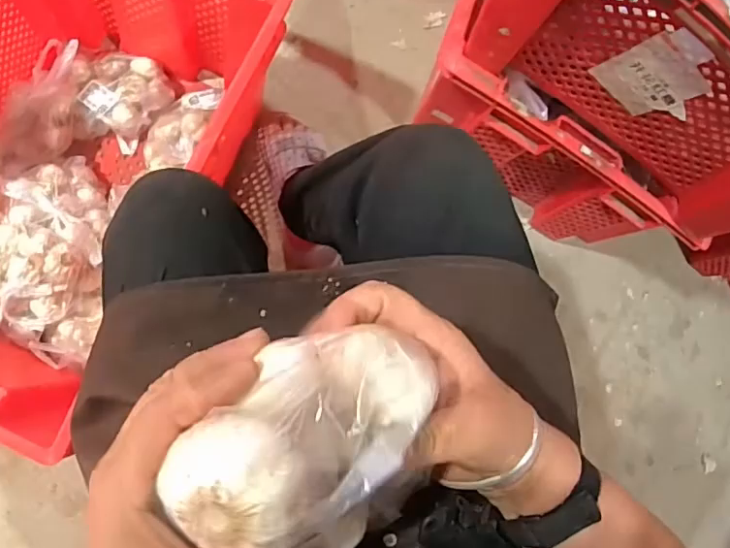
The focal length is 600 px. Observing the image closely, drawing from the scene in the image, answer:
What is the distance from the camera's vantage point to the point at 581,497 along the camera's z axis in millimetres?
295

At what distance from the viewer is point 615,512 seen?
0.980 ft

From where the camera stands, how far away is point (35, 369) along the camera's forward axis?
713mm

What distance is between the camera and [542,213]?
952 mm

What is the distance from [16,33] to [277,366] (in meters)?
0.79

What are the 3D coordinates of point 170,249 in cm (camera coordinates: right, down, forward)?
(-13.6, -1.8, 40.4)

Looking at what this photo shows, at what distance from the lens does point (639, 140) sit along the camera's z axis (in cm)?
64.8

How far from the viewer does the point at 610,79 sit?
578 mm

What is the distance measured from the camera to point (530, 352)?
43.6 cm

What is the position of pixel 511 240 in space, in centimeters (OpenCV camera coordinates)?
(11.7, -2.7, 45.7)

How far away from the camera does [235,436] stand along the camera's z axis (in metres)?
0.20

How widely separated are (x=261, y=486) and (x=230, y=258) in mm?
262

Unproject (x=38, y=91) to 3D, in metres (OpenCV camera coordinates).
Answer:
(-0.462, -0.287, 0.760)

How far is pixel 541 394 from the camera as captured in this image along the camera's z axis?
0.43 meters
